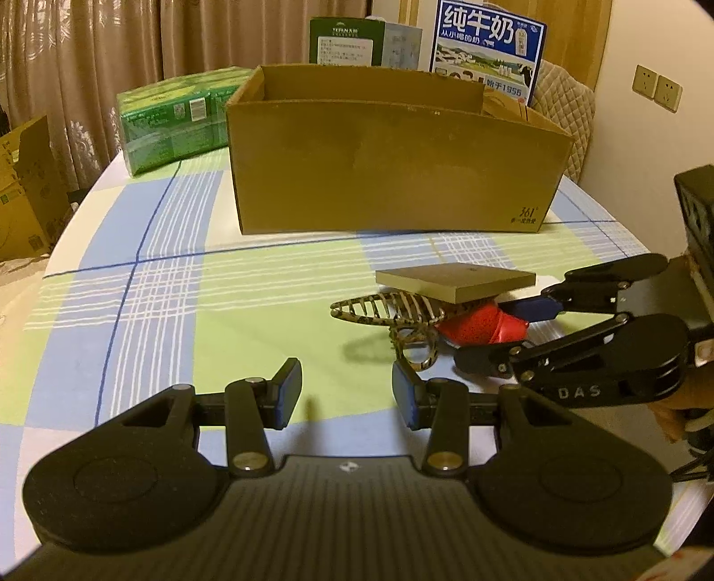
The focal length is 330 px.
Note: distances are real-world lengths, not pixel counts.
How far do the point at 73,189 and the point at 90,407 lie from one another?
67.48 inches

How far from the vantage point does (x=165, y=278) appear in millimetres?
259

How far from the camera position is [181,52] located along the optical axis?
96.2 centimetres

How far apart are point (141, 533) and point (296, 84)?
1.529 ft

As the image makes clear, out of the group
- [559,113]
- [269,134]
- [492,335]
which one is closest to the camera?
[492,335]

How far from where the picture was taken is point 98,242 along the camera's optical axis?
288 mm

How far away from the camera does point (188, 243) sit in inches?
11.61

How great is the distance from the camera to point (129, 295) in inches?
9.50

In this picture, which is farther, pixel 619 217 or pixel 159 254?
pixel 619 217

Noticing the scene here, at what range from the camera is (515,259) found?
12.24 inches

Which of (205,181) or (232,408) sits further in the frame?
(205,181)

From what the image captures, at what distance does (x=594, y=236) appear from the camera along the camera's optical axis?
36.7 cm

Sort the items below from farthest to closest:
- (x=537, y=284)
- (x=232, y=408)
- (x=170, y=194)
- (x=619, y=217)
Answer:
(x=619, y=217), (x=170, y=194), (x=537, y=284), (x=232, y=408)

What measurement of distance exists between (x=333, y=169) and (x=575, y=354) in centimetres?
22.5

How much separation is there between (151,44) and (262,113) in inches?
51.44

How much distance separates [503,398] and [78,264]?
14.70 inches

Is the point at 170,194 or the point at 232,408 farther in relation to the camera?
the point at 170,194

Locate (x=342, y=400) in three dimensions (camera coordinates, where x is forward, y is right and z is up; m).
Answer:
(0.195, -0.004, -0.071)

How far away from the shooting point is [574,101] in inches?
26.22

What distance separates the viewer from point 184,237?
30.0cm

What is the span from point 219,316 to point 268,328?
40 mm

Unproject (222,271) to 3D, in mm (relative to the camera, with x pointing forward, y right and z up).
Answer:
(271, -108, 11)

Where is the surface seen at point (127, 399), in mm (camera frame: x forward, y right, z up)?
(176, -146, -76)
